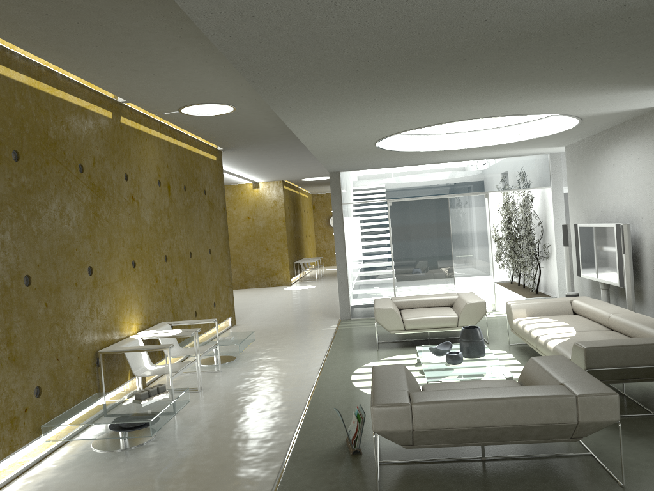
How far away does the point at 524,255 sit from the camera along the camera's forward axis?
10635 millimetres

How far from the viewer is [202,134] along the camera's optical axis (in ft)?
29.1

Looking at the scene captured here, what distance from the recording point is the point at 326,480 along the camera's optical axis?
3792 millimetres

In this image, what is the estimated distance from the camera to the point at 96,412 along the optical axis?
4746mm

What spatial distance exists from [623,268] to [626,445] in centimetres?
333

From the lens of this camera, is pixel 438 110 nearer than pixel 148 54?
No

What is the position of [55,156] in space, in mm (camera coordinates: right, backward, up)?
(-2433, -5083, 794)

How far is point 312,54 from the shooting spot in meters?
3.31

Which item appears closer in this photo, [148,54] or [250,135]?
[148,54]

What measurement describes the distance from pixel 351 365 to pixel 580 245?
3850 millimetres

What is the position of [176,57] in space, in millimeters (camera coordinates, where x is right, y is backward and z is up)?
(-1341, -5048, 1671)

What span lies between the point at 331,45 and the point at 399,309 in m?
5.64

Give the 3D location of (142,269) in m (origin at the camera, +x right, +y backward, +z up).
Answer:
(-2.20, -6.74, -0.29)

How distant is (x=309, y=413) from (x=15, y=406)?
2402 millimetres

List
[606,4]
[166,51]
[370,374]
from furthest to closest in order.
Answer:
[370,374] > [166,51] > [606,4]

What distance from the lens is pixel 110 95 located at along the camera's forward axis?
625cm

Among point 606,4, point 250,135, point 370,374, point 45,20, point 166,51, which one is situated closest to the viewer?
point 606,4

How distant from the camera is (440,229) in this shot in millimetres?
10139

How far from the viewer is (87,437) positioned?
14.7 ft

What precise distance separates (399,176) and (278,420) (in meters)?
6.11

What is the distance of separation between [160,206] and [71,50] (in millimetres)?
3017

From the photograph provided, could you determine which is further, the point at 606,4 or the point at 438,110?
the point at 438,110

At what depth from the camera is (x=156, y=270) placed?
7.18 m
